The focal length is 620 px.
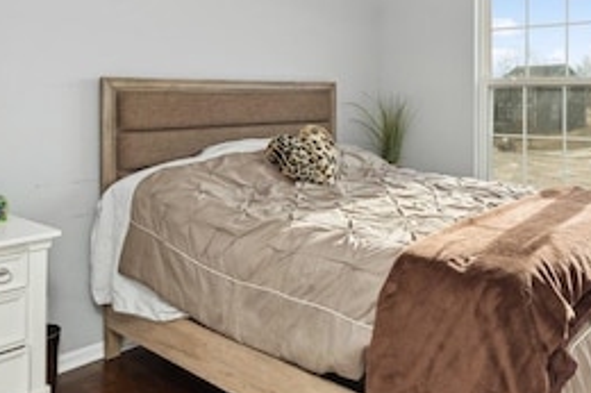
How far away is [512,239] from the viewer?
192 cm

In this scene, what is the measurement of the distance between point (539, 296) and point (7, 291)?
75.1 inches

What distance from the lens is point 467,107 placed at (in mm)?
4227

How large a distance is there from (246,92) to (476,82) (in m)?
1.62

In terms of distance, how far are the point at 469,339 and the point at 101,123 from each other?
222 centimetres

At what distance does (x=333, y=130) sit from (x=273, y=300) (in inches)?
88.3

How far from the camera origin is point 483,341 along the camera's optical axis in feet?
5.44

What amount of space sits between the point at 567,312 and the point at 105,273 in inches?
88.6

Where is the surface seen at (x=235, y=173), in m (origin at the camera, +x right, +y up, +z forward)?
(-0.29, 0.14, 3.20)

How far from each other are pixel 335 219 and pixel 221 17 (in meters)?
1.71

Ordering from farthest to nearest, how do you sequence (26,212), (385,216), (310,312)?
(26,212), (385,216), (310,312)

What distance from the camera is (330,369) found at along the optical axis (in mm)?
2087

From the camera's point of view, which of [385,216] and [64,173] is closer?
[385,216]

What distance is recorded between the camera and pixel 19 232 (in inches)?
101

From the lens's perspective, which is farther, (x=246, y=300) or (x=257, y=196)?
(x=257, y=196)

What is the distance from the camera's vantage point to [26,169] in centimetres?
302

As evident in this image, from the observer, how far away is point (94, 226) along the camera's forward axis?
10.6 feet

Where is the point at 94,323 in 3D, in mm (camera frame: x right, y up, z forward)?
(-977, -600, 3370)

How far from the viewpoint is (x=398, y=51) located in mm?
4593

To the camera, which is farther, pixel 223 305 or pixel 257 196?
pixel 257 196

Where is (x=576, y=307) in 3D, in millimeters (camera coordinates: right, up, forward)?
(871, -336, 1884)

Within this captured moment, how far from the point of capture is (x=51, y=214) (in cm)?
314

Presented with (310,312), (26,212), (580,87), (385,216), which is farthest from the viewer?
(580,87)
